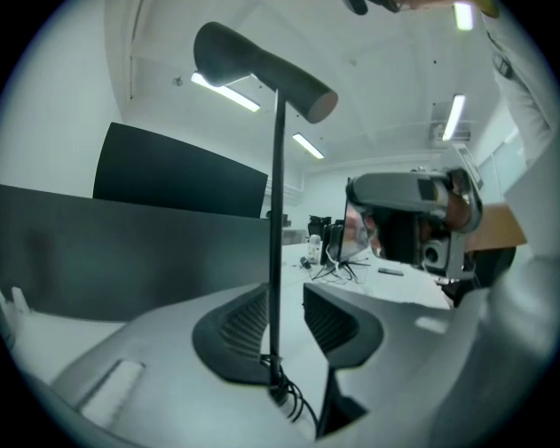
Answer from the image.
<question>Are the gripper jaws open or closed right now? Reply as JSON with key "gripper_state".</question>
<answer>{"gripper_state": "open"}</answer>
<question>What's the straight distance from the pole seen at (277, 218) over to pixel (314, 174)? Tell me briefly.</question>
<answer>Estimated: 4.87 metres.</answer>
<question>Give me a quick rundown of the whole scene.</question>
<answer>A fisheye wrist view of a bright, white-walled office or lab, with a gripper's two ribbed dark fingers in the lower middle. A dark T-shaped stand rises in front of it, with dark partition panels on the left and a grey mechanical device on the right. Behind that are a white desk with cables and other equipment, and strip lights on the ceiling.</answer>
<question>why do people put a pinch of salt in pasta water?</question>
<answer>It seasons the pasta from the inside as it absorbs water while cooking.</answer>
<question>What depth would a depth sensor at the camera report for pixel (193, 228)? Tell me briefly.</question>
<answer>I'd estimate 0.26 metres.</answer>
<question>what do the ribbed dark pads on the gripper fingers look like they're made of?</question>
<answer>They look like they're made of black rubber or a flexible plastic.</answer>
